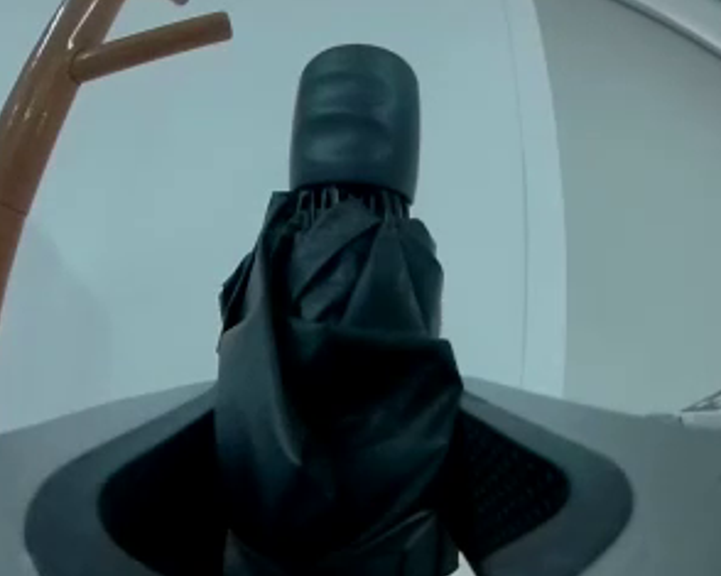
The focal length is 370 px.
Estimate how far from the lens pixel column 150, row 52 is. Roughly is fine.
The z-distance from the camera to pixel column 150, row 52 is 155 millimetres.

How far from the camera would you say pixel column 18, row 236 is? Roughly is fine.
The depth of pixel column 18, row 236 is 142 millimetres.

Distance from pixel column 629, row 324 to pixel column 592, row 395? Roughly is fine.
Going straight from pixel column 592, row 395 to pixel column 629, row 324 covers 216 millimetres.

Report the depth value at pixel column 629, row 324. Roughly is fine.
Pixel column 629, row 324 lies at roughly 872 millimetres from the camera.

Camera-to-pixel column 40, row 1 range? Roughly is fine.
From the look of it, pixel column 40, row 1 is 544 millimetres from the camera.

Checking: how far is pixel column 329, row 209 from my camera right now? Roughly is fine.
The distance from the camera to pixel column 329, row 209 is 104 millimetres.

What's the range from the camera to pixel column 185, row 150? Roughly is fine.
In camera coordinates, pixel column 185, row 150 has a depth of 593 millimetres.

